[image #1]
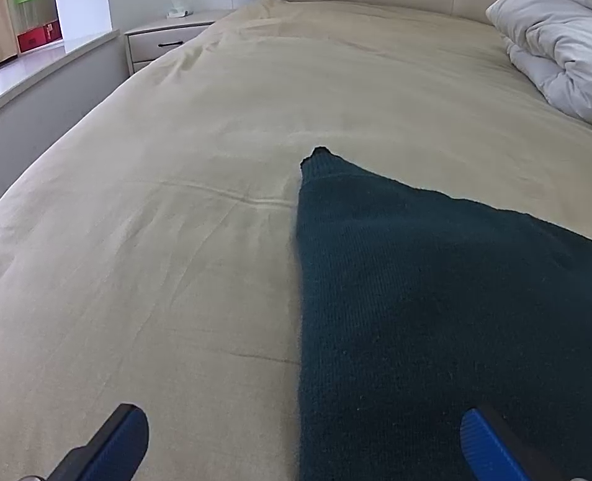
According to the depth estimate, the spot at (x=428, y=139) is 398 mm from the camera.
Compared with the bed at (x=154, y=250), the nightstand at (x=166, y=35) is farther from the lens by 1284 mm.
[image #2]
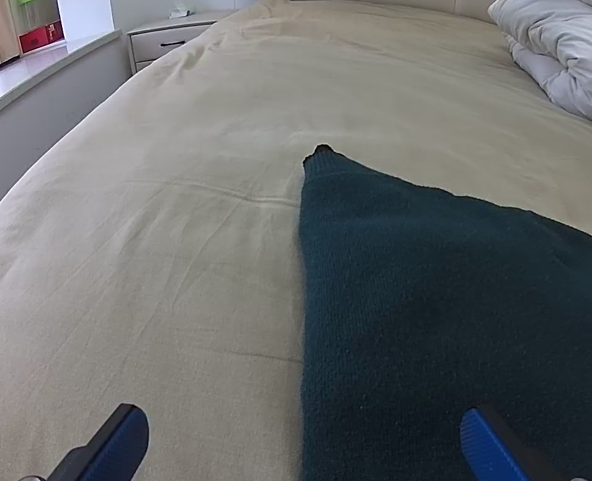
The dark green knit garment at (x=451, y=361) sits 173 mm from the camera.
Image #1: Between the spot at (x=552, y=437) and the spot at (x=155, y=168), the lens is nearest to the spot at (x=552, y=437).
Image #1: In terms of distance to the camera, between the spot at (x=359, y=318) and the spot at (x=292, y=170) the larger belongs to the spot at (x=292, y=170).
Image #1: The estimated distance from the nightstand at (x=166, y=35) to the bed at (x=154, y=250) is 1695 mm.
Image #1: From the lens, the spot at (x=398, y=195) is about 291 mm away.
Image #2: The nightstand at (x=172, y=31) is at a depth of 1525 mm.
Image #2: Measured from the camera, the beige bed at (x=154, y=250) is 248 mm away.
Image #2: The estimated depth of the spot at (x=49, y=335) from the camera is 194 mm.
